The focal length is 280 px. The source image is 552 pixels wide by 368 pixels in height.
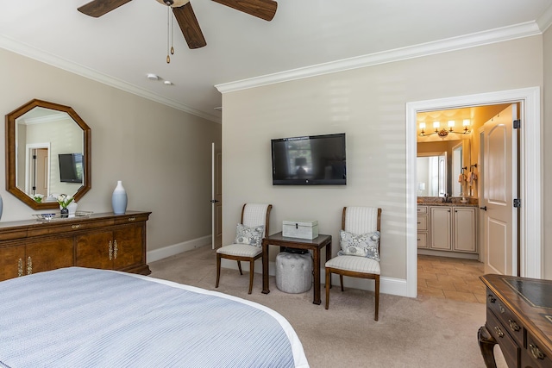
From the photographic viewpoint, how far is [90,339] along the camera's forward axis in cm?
91

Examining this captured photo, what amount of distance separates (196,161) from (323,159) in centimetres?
296

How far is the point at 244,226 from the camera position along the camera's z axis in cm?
362

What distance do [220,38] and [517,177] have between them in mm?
3203

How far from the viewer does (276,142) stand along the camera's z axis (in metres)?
3.59

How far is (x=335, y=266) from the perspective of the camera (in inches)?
106

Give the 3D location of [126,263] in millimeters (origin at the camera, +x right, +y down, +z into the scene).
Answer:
(-1887, 1001, 3512)

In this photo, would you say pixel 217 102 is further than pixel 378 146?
Yes

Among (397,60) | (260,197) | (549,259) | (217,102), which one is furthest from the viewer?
(217,102)

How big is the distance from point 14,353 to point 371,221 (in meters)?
2.87

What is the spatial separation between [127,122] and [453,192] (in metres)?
5.57

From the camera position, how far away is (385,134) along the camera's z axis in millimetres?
3127

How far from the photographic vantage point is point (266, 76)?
3.68 metres

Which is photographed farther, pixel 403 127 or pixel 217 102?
pixel 217 102

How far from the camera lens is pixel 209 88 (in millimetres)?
4133

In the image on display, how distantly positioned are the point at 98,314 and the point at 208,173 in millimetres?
4727

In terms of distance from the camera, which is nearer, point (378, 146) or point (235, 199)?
point (378, 146)

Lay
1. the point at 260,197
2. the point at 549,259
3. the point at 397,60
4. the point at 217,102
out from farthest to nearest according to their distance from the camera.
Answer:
1. the point at 217,102
2. the point at 260,197
3. the point at 397,60
4. the point at 549,259

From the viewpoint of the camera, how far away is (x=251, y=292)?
3.12 m

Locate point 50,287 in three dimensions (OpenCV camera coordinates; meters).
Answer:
(-1.12, 0.51, 1.38)

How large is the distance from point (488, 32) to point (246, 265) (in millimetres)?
3796

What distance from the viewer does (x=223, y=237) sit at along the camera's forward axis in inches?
161

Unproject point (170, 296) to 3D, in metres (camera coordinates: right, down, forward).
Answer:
(-0.50, 0.53, 1.31)
